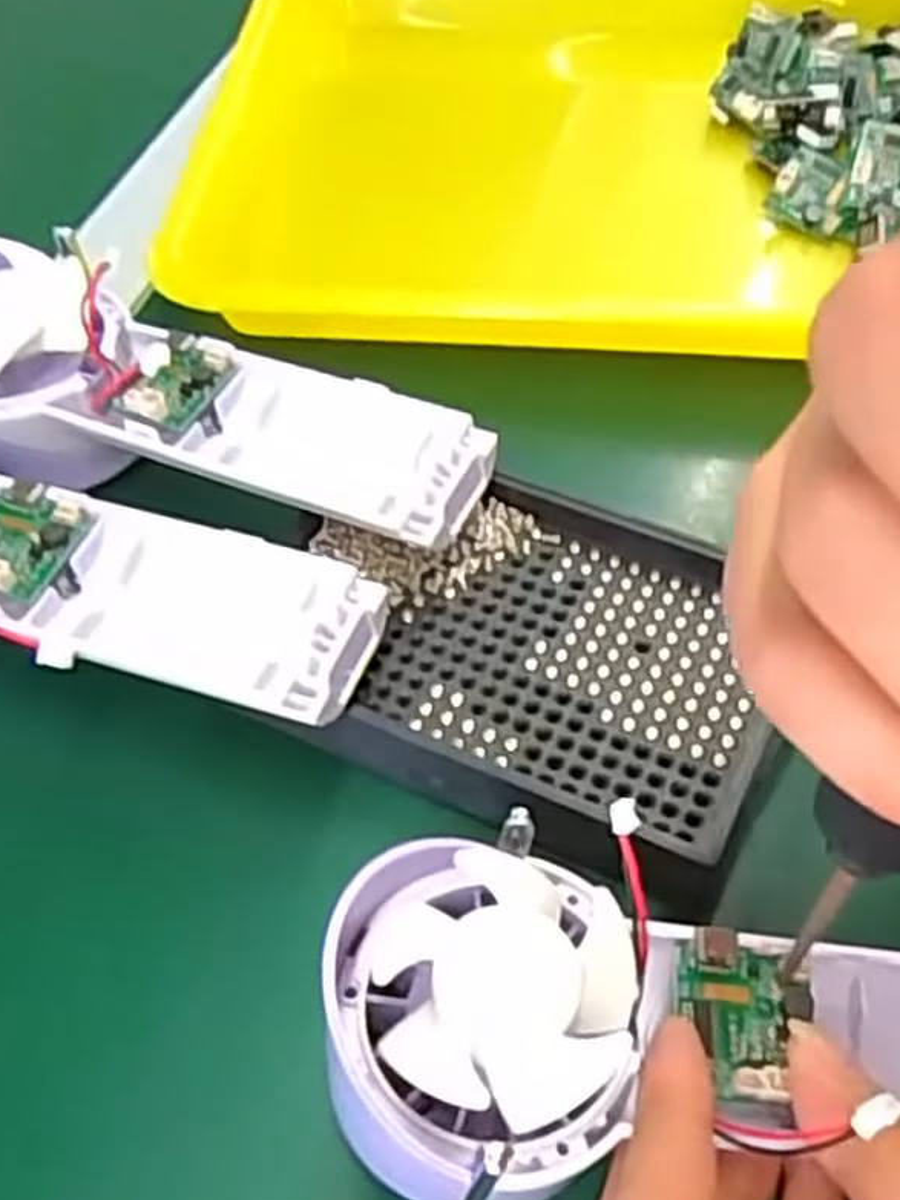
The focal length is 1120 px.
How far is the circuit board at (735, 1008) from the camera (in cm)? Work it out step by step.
Edges: (729, 930), (731, 1104)
Physical span ≈ 3.4 cm
Apparent span = √((731 − 729)² + (1104 − 930)²) = 174 px
Distance from the camera = focal length × physical span / apparent span = 1120 × 3.4 / 174 = 21.9 cm
